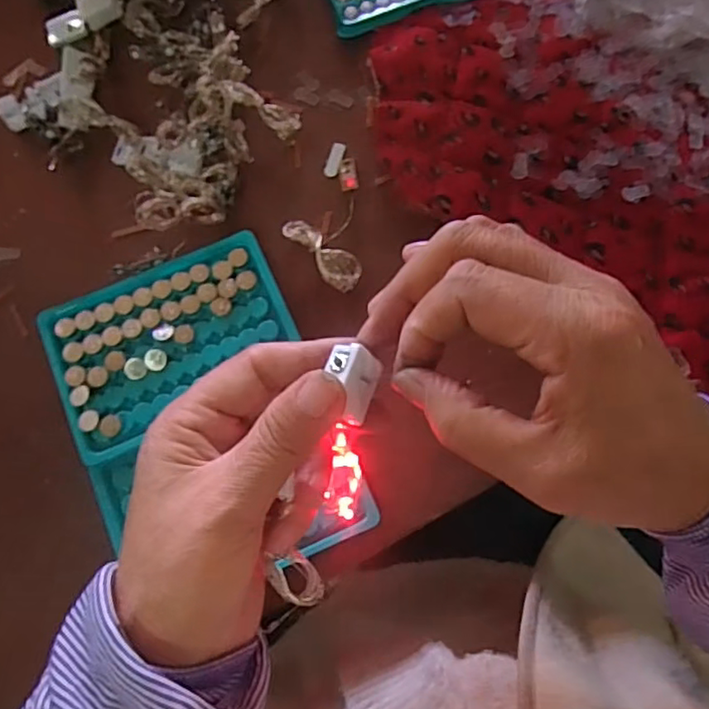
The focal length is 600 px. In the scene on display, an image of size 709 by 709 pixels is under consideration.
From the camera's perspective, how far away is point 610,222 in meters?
0.367

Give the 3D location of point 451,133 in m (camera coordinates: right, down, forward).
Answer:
(0.062, -0.140, 0.382)

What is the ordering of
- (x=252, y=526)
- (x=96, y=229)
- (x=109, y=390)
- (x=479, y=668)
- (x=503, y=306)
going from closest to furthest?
(x=503, y=306), (x=252, y=526), (x=479, y=668), (x=109, y=390), (x=96, y=229)

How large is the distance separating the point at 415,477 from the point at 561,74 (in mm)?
280

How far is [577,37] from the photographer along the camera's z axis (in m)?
0.405

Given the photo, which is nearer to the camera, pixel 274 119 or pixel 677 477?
pixel 677 477

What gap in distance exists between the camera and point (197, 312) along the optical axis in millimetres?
347

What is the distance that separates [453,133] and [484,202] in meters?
0.053

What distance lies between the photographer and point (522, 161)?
0.376 m

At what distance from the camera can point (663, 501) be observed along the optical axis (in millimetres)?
207

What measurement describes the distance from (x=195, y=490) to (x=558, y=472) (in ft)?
0.411

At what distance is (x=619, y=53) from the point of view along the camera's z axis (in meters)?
0.401

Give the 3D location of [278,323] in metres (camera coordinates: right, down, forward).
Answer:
(-0.044, -0.018, 0.347)

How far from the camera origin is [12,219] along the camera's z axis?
14.98 inches

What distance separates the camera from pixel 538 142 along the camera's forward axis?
14.97 inches

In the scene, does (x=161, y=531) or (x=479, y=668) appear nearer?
(x=161, y=531)

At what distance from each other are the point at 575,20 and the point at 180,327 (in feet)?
1.088

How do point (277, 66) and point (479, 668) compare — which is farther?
point (277, 66)

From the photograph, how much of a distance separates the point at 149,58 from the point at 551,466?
35.5 centimetres

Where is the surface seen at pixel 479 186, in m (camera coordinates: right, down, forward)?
(0.076, -0.103, 0.371)

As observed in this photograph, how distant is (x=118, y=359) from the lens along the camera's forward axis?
0.338m

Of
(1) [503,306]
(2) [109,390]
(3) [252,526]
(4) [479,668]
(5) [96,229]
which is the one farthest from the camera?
(5) [96,229]
